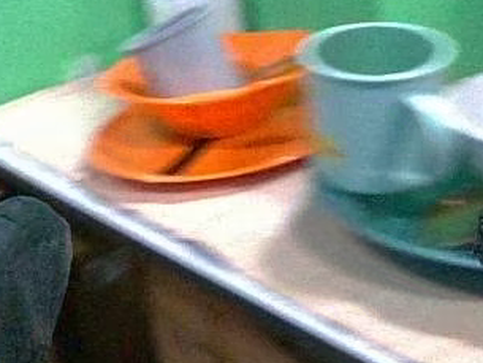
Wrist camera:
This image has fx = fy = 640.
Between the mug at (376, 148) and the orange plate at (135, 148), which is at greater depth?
Farther: the orange plate

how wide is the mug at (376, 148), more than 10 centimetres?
no

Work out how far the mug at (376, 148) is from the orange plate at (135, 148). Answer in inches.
Best guess: 8.8 inches.

